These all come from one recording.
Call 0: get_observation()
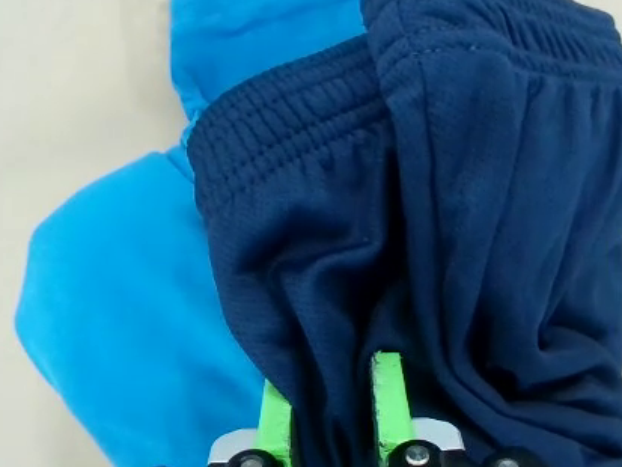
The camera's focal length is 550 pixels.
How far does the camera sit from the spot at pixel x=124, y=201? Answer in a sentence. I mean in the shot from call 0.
I'd estimate 19.6 centimeters.
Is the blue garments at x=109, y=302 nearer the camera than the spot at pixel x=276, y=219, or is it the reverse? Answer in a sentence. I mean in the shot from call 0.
The spot at pixel x=276, y=219 is closer.
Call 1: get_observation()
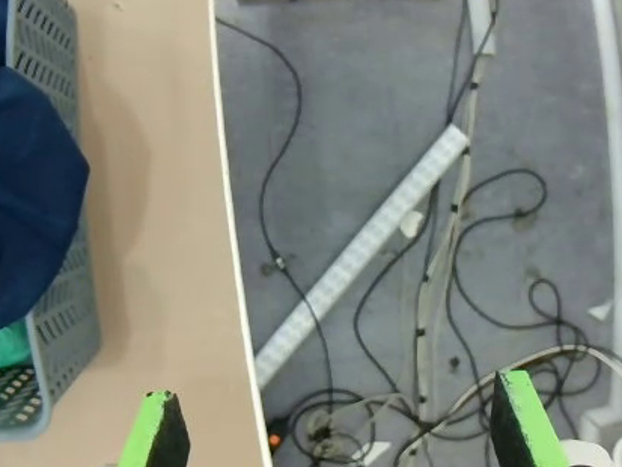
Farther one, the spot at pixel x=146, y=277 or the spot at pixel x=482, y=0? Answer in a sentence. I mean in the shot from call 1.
That's the spot at pixel x=482, y=0.
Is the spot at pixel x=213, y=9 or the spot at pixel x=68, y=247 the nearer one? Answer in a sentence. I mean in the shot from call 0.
The spot at pixel x=68, y=247 is the nearer one.
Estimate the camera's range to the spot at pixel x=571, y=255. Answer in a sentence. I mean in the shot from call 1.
The depth is 133.1 centimeters.
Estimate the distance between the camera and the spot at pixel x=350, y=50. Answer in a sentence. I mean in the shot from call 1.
I'd say 128.0 centimeters.
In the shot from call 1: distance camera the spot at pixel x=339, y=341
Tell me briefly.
132.0 centimeters, roughly.
